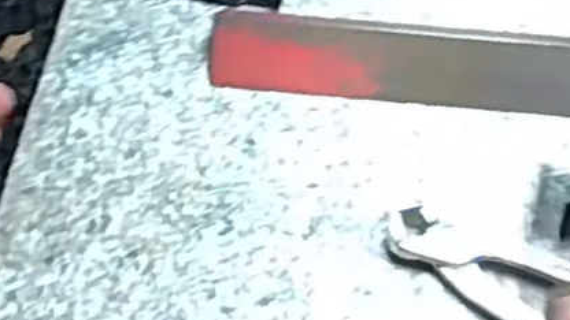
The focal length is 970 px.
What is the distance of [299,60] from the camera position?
49.5 centimetres

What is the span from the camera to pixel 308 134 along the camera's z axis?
479 millimetres

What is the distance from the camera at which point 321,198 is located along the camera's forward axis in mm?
461

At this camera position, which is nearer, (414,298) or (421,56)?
(414,298)

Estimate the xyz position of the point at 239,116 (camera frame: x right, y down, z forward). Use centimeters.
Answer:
(-2.3, -2.2, 48.5)

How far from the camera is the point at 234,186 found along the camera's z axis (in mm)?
466

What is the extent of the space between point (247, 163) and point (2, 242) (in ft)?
0.392

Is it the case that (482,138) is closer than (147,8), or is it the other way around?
(482,138)

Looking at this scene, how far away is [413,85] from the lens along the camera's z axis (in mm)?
489

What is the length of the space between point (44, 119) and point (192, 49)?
0.084 meters

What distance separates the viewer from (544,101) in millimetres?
484

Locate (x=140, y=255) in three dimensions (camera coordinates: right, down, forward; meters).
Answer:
(-0.066, 0.043, 0.447)

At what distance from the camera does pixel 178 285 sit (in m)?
0.440

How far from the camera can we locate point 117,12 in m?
0.522

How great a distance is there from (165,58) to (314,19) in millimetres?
81

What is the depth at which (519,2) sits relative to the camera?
520mm

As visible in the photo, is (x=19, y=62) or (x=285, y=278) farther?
(x=19, y=62)

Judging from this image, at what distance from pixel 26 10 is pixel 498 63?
0.261 meters

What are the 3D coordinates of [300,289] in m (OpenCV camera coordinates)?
(0.007, 0.057, 0.438)

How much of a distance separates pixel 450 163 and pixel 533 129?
0.046m

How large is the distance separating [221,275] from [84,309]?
62mm
